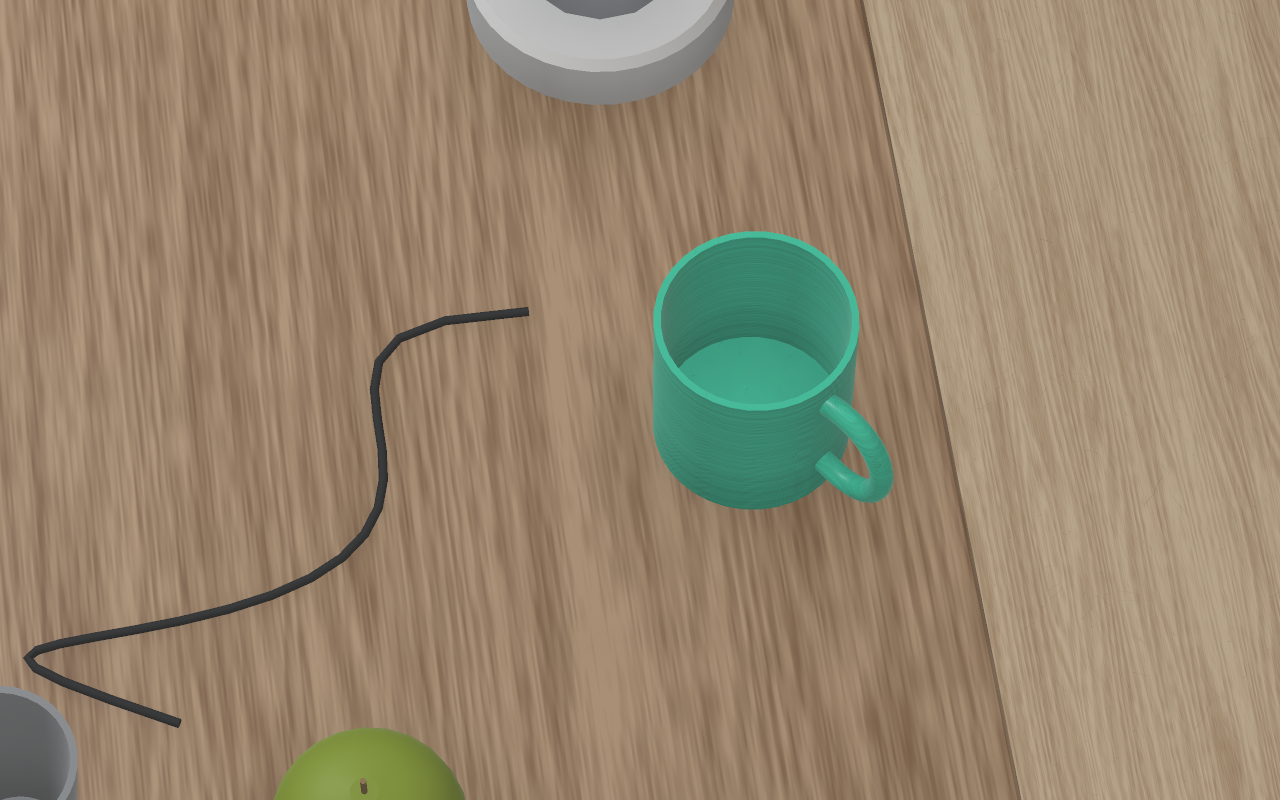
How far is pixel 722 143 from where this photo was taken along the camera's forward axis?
1.942 meters

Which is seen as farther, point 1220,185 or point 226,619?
point 1220,185

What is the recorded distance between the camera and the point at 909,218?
2847mm

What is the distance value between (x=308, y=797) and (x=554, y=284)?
0.294 meters

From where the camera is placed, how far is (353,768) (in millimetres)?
1722

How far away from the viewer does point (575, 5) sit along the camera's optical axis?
75.83 inches

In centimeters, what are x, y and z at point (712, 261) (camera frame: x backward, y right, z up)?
(-182.6, 3.0, 5.8)

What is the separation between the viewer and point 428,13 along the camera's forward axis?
1.975 meters

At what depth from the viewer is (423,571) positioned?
184.3cm

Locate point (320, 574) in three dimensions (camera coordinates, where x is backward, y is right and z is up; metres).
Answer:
(-1.838, -0.134, -0.073)

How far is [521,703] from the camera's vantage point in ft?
5.951

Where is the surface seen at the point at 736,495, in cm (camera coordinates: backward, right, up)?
(-184.6, 4.1, -4.0)

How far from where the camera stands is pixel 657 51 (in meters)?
1.925

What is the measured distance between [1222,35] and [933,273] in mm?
268

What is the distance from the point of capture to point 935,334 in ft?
9.208

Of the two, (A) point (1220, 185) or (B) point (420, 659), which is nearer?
(B) point (420, 659)

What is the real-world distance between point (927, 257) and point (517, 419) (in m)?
0.991

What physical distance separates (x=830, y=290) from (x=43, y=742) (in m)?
0.372

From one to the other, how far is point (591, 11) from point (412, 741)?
36.4 cm

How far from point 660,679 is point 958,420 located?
983mm
